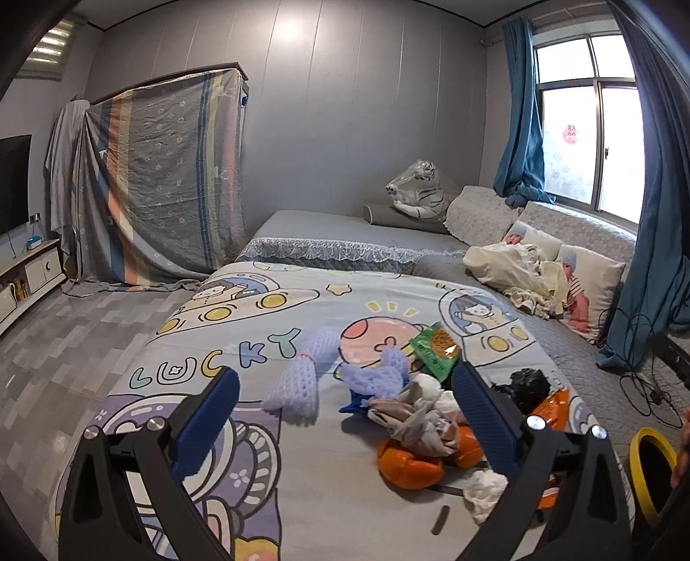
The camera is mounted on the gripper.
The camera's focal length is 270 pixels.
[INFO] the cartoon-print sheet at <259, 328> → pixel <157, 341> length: 17 centimetres
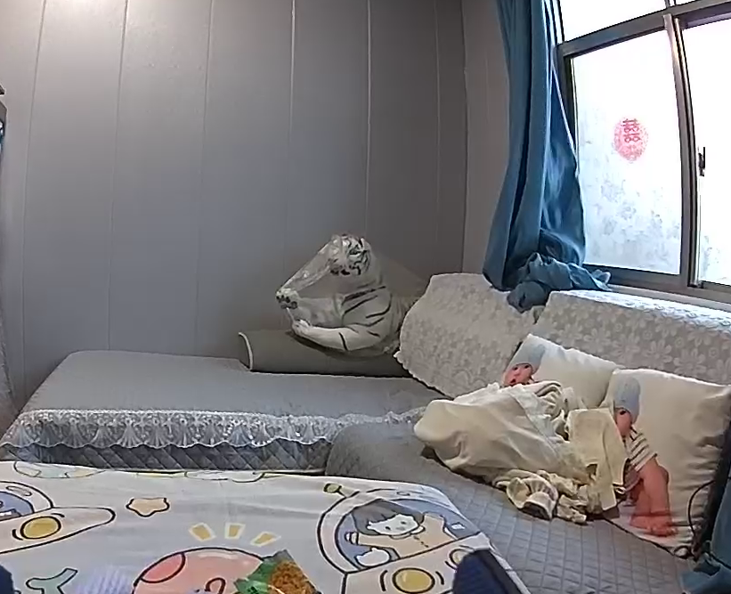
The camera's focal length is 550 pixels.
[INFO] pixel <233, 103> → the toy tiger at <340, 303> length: 106 centimetres
